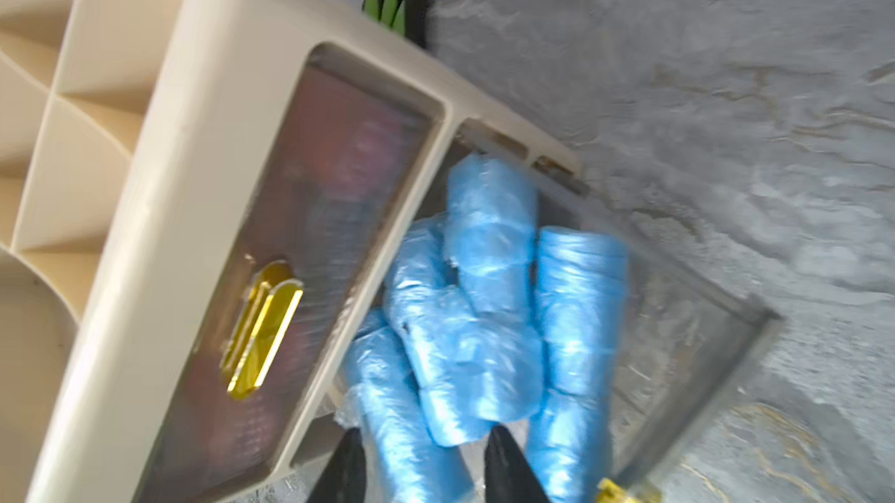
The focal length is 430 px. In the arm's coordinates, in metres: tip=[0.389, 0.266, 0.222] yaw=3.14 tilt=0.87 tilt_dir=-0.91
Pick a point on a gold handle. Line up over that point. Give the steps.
Gold handle: pixel (276, 290)
Spot straight below the gripper: (571, 384)
Offset right in the picture ≈ -0.066 m
Offset up in the picture ≈ 0.033 m
Picture right, in the arm's axes = (cos(yaw), sin(yaw)) = (cos(3.14), sin(3.14)) = (-1.000, 0.002)
Picture up, in the arm's axes = (-sin(yaw), cos(yaw)) = (-0.002, -1.000)
Move = offset right × picture right + offset up × picture up = -0.066 × (-1.000, 0.002) + 0.033 × (-0.002, -1.000) = (0.066, -0.033) m
New position = tip + move = (0.389, 0.266) + (0.066, -0.033) = (0.455, 0.233) m
Length of the move = √(0.066² + (-0.033)²) = 0.074 m
Lined up to begin with (within 0.02 m)? 0.074 ≥ 0.02, so no
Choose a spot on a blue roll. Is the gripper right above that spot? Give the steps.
Blue roll: pixel (428, 485)
Spot straight below the gripper: (571, 384)
Offset right in the picture ≈ -0.071 m
Offset up in the picture ≈ -0.051 m
Picture right, in the arm's axes = (cos(yaw), sin(yaw)) = (cos(3.14), sin(3.14)) = (-1.000, 0.002)
Picture up, in the arm's axes = (-sin(yaw), cos(yaw)) = (-0.002, -1.000)
Move = offset right × picture right + offset up × picture up = -0.071 × (-1.000, 0.002) + (-0.051) × (-0.002, -1.000) = (0.071, 0.051) m
New position = tip + move = (0.389, 0.266) + (0.071, 0.051) = (0.460, 0.317) m
Length of the move = √(0.071² + 0.051²) = 0.087 m
Lined up (within 0.02 m)? 0.087 ≥ 0.02, so no
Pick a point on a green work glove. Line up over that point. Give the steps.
Green work glove: pixel (394, 2)
Spot straight below the gripper: (571, 384)
Offset right in the picture ≈ -0.175 m
Offset up in the picture ≈ 0.280 m
Picture right, in the arm's axes = (cos(yaw), sin(yaw)) = (cos(3.14), sin(3.14)) = (-1.000, 0.002)
Picture up, in the arm's axes = (-sin(yaw), cos(yaw)) = (-0.002, -1.000)
Move = offset right × picture right + offset up × picture up = -0.175 × (-1.000, 0.002) + 0.280 × (-0.002, -1.000) = (0.174, -0.280) m
New position = tip + move = (0.389, 0.266) + (0.174, -0.280) = (0.563, -0.014) m
Length of the move = √(0.174² + (-0.280)²) = 0.330 m
Lined up to begin with (within 0.02 m)? 0.330 ≥ 0.02, so no
